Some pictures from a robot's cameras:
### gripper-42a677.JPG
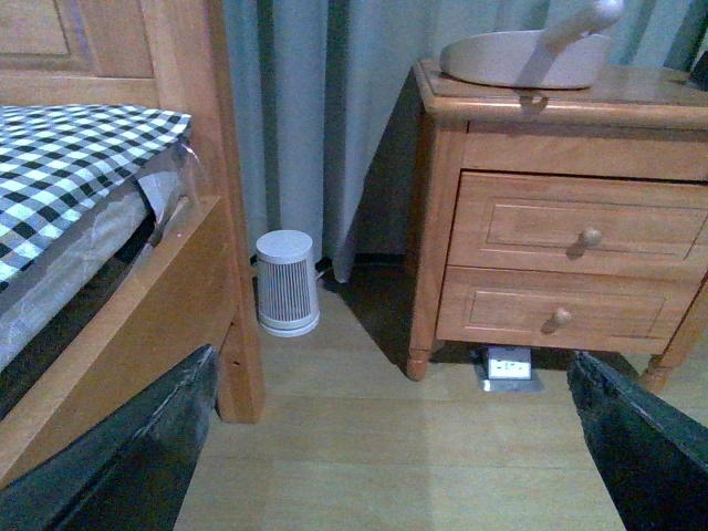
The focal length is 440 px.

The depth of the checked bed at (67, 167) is 300 millimetres.
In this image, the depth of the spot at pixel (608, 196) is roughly 589 millimetres.
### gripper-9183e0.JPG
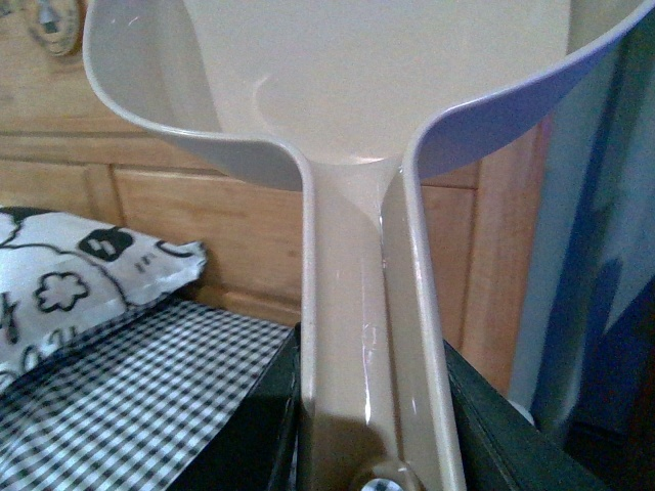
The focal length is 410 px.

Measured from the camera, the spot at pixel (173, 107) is 211 millimetres away.
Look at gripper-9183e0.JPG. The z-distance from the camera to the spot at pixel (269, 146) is 110 millimetres.
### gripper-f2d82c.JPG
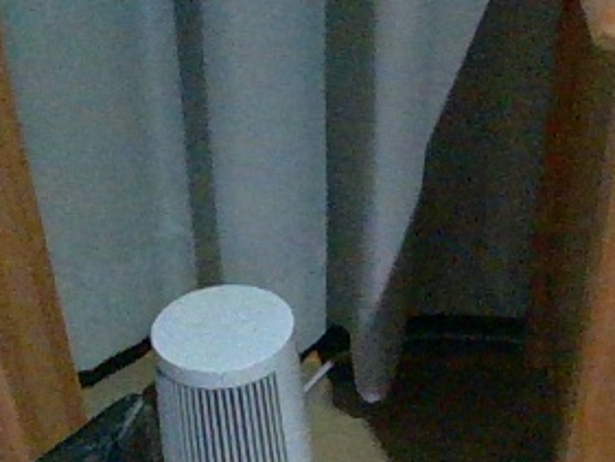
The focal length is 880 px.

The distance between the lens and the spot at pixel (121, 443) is 94 millimetres.
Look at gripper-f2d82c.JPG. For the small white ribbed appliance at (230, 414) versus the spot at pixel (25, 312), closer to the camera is the spot at pixel (25, 312).
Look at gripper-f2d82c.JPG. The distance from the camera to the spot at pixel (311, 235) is 814 millimetres.
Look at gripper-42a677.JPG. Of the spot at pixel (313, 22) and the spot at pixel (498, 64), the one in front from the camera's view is the spot at pixel (498, 64).
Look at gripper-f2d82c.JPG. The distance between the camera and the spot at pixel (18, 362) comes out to 364 millimetres.
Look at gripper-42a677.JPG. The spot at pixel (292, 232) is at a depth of 896 millimetres.
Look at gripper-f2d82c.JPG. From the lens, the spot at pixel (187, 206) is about 849 millimetres away.
